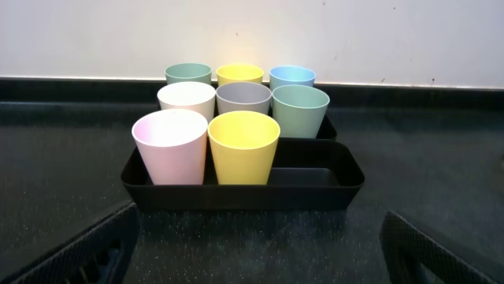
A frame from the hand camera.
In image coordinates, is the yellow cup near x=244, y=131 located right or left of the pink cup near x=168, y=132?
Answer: right
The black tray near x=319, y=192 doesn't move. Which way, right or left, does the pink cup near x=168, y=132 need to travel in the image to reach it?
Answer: right
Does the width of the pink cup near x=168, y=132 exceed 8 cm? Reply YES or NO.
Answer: NO
